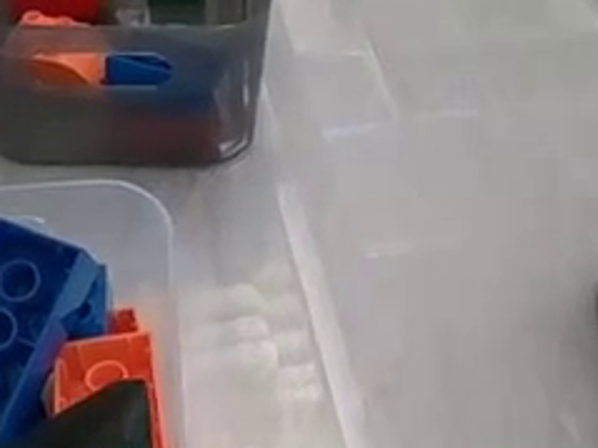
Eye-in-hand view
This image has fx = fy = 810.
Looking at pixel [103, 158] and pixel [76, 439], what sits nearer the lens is pixel [76, 439].
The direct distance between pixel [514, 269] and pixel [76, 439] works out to 29.7 cm.
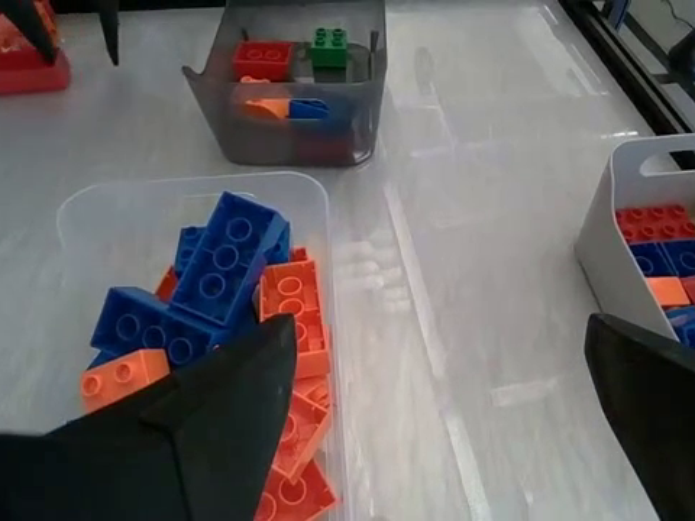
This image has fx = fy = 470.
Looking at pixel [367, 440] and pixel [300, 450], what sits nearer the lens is pixel [300, 450].
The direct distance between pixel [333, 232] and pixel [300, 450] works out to 17.6 cm.
